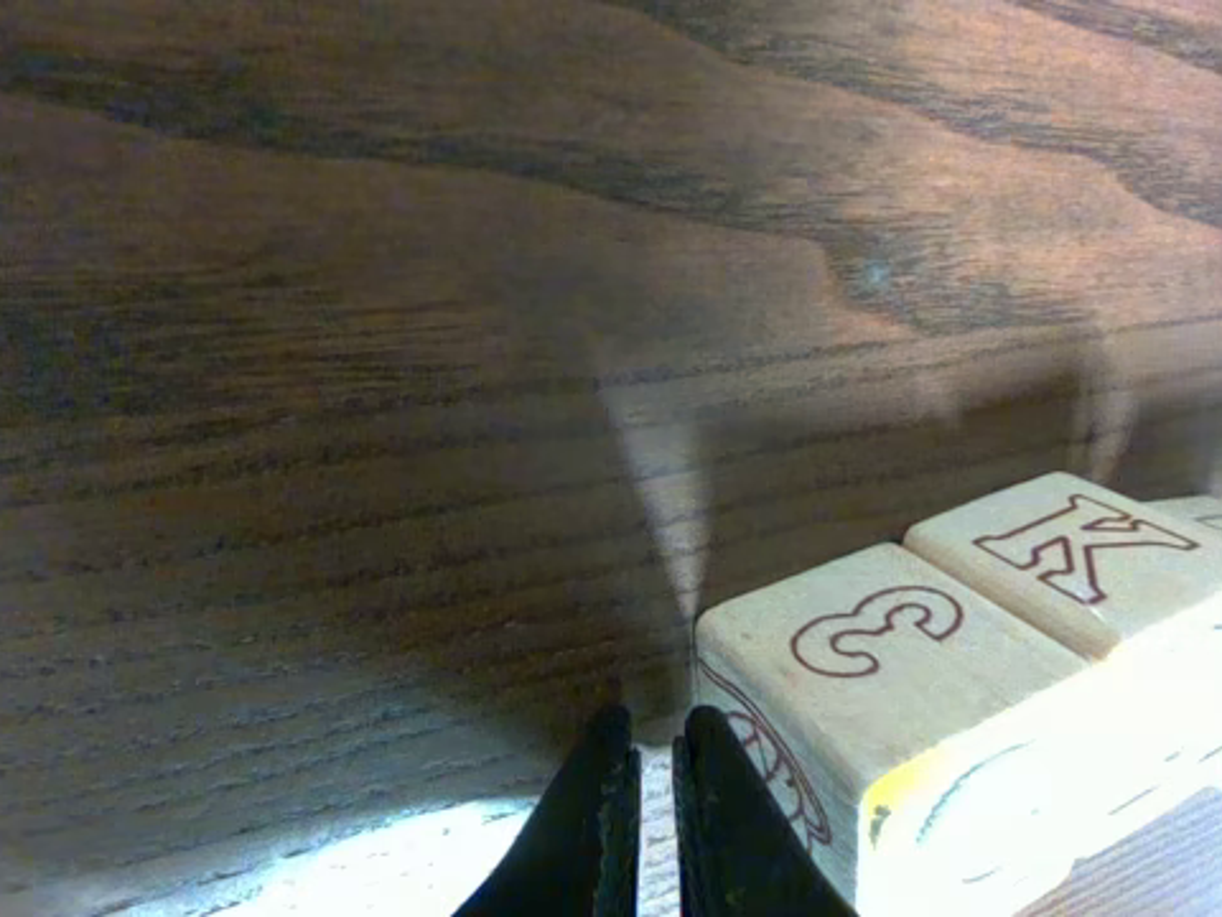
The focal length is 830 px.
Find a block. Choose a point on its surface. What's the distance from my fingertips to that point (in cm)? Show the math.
Where the fingertips would meet: pixel (642, 752), depth ~ 9.5 cm
Block: pixel (1149, 597), depth ~ 8.8 cm
Ahead = object depth - fingertip depth = 8.8 - 9.5 = -0.7 cm
Right of the fingertips ~ 5.5 cm
Down from the fingertips ~ -1.9 cm
Distance = sqrt(ahead**2 + right**2 + down**2) = sqrt((-0.7)**2 + 5.5**2 + (-1.9)**2) = 5.9 cm
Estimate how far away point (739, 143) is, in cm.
7.9
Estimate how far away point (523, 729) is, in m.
0.090
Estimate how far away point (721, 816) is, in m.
0.068
